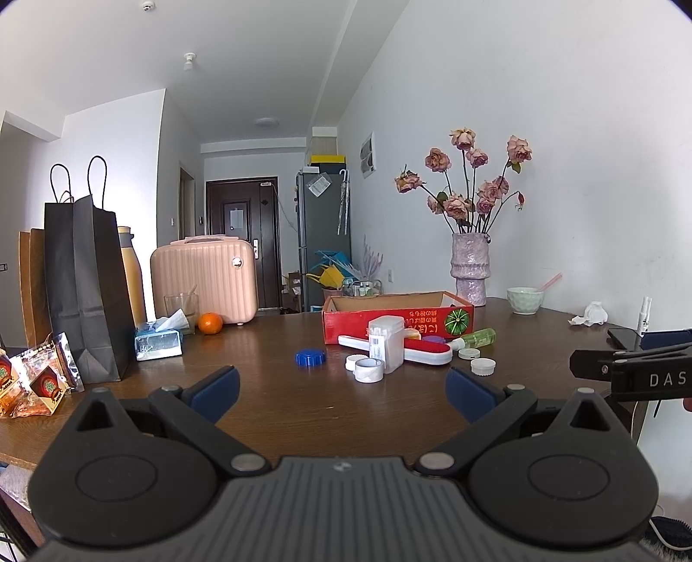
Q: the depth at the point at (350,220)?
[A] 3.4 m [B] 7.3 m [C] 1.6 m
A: [A] 3.4 m
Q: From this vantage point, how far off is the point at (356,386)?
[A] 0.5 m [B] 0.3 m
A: [A] 0.5 m
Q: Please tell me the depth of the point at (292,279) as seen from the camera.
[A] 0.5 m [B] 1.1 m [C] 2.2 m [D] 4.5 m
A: [D] 4.5 m
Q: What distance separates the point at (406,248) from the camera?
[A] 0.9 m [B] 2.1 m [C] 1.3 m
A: [B] 2.1 m
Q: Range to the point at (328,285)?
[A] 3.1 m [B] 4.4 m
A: [A] 3.1 m
